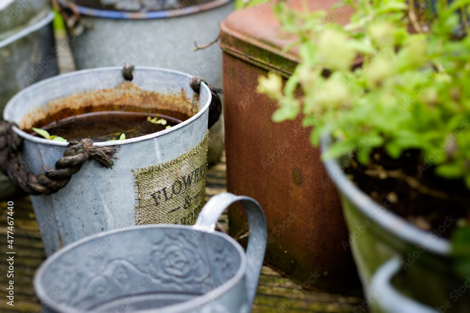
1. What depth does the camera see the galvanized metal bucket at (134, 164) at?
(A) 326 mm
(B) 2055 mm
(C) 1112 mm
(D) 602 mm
(D) 602 mm
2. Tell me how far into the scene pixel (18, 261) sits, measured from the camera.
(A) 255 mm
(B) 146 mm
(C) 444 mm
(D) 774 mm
(D) 774 mm
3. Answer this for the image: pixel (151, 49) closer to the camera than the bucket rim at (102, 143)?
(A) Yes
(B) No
(B) No
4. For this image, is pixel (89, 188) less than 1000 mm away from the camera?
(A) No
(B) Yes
(B) Yes
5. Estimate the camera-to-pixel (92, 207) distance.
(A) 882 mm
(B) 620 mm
(B) 620 mm
